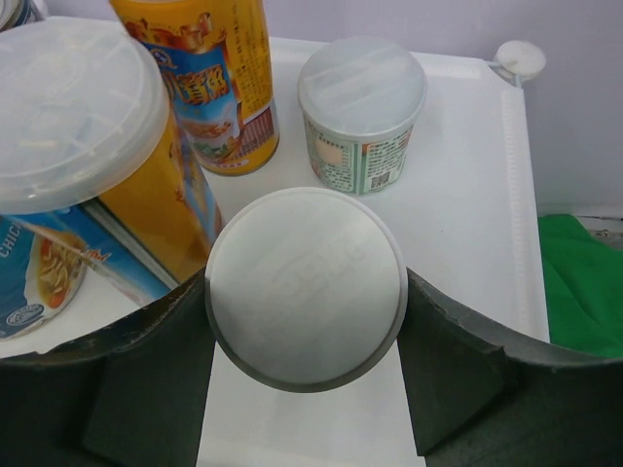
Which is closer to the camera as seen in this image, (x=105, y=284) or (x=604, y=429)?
(x=604, y=429)

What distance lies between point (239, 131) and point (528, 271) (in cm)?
18.6

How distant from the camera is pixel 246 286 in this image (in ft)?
0.393

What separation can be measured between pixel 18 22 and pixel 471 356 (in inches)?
9.14

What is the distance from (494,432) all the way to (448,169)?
0.207 metres

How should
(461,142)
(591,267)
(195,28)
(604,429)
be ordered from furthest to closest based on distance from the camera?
(591,267)
(461,142)
(195,28)
(604,429)

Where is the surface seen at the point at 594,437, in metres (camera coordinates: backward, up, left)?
(-0.046, -0.025, -0.035)

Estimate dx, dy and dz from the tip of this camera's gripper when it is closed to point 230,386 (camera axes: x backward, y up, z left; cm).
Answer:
(-4.9, -6.3, 4.1)

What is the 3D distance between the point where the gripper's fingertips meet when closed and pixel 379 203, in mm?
109

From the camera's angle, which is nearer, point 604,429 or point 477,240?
point 604,429

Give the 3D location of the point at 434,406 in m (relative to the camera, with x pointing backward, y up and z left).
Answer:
(-0.095, -0.043, -0.031)

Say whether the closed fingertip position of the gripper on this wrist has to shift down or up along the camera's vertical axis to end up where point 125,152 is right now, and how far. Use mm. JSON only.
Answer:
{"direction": "up", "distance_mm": 39}

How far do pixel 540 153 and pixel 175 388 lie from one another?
19.24 inches

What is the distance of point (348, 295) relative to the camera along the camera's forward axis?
0.118 m

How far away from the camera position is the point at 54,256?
7.80 inches

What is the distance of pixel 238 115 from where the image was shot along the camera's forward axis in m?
0.211

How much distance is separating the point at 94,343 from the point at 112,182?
0.047 m

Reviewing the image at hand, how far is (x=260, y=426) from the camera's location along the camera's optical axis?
189mm

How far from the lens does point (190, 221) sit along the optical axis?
0.477 feet

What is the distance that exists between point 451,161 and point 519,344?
0.647 ft

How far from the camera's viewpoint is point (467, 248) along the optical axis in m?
0.226

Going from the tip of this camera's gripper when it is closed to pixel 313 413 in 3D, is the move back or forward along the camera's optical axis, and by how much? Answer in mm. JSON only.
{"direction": "forward", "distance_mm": 42}

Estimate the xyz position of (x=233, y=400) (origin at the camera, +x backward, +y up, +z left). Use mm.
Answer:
(-195, -86, 40)

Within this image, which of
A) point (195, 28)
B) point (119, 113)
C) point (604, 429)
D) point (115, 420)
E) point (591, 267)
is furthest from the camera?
point (591, 267)

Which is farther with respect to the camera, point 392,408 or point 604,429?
point 392,408

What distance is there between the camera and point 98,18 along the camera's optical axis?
0.336 m

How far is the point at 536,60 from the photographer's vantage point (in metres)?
0.282
